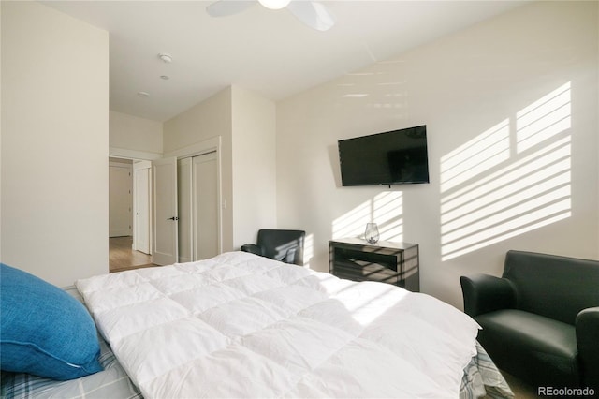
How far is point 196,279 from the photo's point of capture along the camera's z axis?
157 centimetres

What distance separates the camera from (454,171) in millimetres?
2447

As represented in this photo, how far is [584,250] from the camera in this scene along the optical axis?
6.12ft

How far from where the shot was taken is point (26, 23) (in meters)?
2.00

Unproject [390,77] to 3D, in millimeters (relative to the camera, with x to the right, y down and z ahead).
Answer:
(1032, -1382, 2859)

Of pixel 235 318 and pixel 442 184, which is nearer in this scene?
pixel 235 318

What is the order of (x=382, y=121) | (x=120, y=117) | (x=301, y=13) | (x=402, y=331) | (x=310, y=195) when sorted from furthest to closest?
(x=120, y=117), (x=310, y=195), (x=382, y=121), (x=301, y=13), (x=402, y=331)

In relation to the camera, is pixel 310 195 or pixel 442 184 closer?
pixel 442 184

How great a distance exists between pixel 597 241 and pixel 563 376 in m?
1.12

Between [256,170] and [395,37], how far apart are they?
234 cm

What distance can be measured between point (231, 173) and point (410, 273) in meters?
2.48

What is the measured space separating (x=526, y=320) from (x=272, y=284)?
163 cm

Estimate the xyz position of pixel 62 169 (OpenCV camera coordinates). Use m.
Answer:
(-1.99, -0.26, 2.12)

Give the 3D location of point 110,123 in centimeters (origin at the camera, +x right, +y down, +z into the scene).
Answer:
(-318, -128, 426)

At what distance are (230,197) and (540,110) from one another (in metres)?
3.29

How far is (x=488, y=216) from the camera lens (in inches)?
89.4

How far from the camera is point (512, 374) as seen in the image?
1.51 m

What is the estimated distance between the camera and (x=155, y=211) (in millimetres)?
4859

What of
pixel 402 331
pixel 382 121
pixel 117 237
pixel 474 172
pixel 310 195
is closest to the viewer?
pixel 402 331

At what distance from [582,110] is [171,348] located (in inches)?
117

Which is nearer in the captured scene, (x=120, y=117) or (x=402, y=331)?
(x=402, y=331)

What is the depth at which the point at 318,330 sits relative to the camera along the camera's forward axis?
965 mm

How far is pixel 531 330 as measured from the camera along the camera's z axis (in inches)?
58.9
